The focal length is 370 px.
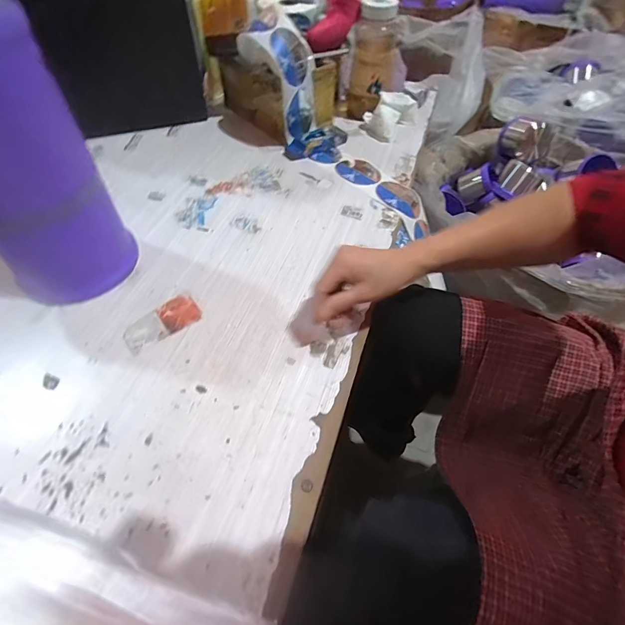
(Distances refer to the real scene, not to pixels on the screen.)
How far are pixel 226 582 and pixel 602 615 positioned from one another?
1.039 ft

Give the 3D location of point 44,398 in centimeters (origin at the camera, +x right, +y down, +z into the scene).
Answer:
(-30.4, 9.8, 42.3)

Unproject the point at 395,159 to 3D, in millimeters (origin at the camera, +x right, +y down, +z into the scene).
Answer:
(172, -318, 773)

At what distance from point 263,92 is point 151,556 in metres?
0.76

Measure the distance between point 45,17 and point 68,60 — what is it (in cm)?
6.4

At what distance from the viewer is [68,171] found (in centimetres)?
43.5

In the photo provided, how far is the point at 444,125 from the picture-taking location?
105.6 cm

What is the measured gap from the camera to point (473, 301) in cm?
47.1

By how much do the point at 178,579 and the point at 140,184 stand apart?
606mm

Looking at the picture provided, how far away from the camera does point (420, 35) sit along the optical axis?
4.247 ft

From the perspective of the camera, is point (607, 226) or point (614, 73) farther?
point (614, 73)

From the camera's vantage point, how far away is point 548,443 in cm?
47.2

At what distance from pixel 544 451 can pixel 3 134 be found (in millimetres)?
698

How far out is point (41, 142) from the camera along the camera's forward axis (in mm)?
395

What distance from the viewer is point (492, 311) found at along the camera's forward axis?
46.9 centimetres

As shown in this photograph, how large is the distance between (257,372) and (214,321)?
0.10 metres

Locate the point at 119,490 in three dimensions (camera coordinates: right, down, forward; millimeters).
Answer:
(-190, 176, 368)

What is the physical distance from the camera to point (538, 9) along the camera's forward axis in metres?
1.64

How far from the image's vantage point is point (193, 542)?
341 millimetres

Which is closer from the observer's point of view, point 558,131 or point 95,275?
point 95,275

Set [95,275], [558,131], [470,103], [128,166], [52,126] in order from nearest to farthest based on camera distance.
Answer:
[52,126], [95,275], [128,166], [558,131], [470,103]

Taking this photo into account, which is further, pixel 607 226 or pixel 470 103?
pixel 470 103

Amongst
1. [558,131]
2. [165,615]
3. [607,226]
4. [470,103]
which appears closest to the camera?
[165,615]
